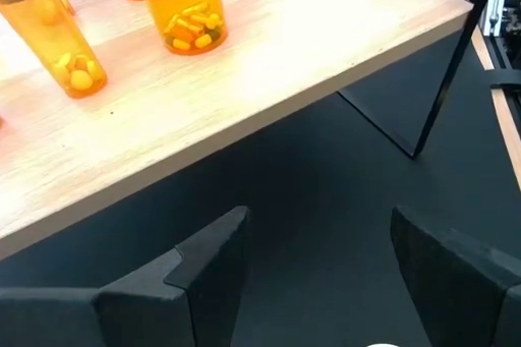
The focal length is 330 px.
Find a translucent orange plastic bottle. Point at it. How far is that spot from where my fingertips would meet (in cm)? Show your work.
Where the fingertips would meet: pixel (318, 224), depth ≈ 11.0 cm
Translucent orange plastic bottle: pixel (184, 1), depth ≈ 16.9 cm
Forward = object depth - fingertip depth = 16.9 - 11.0 = 5.9 cm
Right of the fingertips ≈ -6.3 cm
Down from the fingertips ≈ -10.5 cm
Distance = sqrt(forward^2 + right^2 + down^2) = sqrt(5.9^2 + (-6.3)^2 + (-10.5)^2) = 13.6 cm
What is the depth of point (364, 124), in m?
0.346
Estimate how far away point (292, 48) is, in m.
0.189
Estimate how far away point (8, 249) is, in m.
0.132
